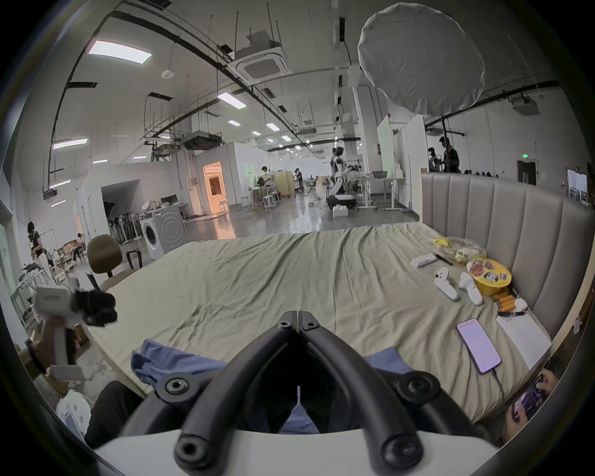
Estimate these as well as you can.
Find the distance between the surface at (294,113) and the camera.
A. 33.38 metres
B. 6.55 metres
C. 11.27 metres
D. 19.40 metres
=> B
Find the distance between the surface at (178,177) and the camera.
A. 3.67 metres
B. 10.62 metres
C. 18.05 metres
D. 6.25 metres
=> D
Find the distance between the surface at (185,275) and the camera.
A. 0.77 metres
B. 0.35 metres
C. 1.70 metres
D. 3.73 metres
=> A
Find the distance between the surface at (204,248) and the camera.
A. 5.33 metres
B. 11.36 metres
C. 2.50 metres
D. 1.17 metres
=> D
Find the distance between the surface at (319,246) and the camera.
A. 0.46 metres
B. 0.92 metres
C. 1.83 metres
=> B
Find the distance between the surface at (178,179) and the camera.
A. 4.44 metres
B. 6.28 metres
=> B
